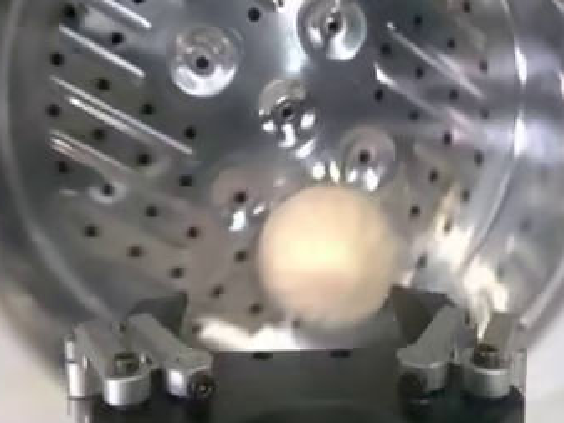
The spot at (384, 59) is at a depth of 303 mm.
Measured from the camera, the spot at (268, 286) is 278 mm away.
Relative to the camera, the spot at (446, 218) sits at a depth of 329 mm.
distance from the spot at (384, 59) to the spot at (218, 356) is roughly 204 mm
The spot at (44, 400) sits 444 mm from the camera.
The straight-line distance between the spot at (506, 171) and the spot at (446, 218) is 45 mm.
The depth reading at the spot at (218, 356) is 162 mm.
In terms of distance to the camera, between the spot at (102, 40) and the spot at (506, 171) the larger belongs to the spot at (506, 171).
